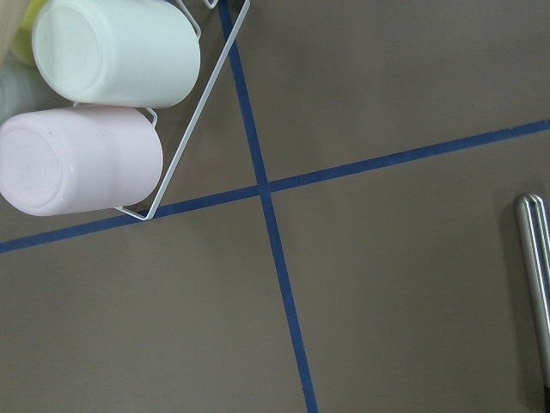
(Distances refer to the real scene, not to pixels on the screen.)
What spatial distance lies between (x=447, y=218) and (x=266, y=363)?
21.6cm

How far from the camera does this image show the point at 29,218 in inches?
14.97

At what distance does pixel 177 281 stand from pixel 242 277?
62 mm

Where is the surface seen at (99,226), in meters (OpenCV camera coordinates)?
(-0.167, 0.017, 0.378)

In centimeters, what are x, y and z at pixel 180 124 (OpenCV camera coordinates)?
(-8.8, -7.9, 37.4)

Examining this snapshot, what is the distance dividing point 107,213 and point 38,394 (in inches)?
7.40

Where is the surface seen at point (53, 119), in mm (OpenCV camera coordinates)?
(-122, -49, 220)

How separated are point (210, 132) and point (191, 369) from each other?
0.224 meters

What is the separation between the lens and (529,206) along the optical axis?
1.190ft

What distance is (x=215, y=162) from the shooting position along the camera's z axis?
375mm

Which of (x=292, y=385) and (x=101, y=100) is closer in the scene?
(x=101, y=100)

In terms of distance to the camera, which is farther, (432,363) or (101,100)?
(432,363)

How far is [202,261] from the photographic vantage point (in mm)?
376

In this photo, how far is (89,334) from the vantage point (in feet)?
1.248

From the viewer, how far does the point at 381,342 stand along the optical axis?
0.373 metres

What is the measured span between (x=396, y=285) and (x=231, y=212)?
16.8 cm

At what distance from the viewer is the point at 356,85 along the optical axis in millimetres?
370

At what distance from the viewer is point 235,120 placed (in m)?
0.374

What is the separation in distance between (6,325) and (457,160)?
17.91 inches

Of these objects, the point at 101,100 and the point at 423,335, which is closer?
the point at 101,100

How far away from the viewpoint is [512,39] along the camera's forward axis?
36.5 centimetres
